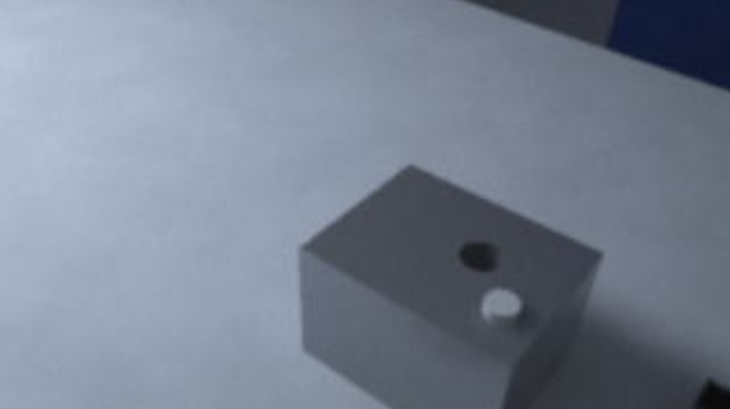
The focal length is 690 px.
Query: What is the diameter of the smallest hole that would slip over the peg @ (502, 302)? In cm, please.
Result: 1.6 centimetres
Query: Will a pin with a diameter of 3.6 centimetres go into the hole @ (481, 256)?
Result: nope
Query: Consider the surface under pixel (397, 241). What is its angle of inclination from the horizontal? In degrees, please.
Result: 0 deg
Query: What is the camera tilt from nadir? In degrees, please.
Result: 52 deg
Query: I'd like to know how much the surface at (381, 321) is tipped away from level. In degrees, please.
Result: 90 deg
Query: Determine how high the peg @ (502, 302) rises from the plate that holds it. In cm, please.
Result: 0.6 centimetres
